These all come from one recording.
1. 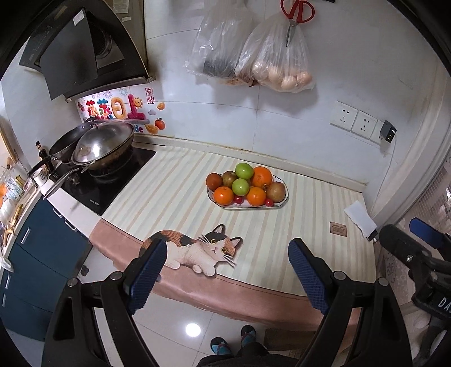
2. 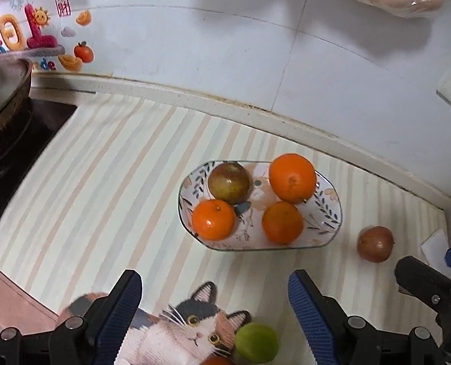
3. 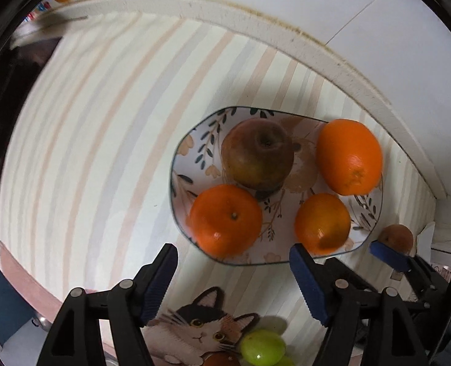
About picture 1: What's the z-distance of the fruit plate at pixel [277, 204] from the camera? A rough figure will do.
Approximately 55 centimetres

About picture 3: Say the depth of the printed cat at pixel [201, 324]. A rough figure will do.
Approximately 19 centimetres

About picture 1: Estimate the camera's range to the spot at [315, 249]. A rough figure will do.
Approximately 46 centimetres

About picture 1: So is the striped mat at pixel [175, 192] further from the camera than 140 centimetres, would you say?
No

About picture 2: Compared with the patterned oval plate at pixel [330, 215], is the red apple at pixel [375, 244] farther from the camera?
No

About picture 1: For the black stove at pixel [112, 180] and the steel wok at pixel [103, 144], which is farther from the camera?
The black stove

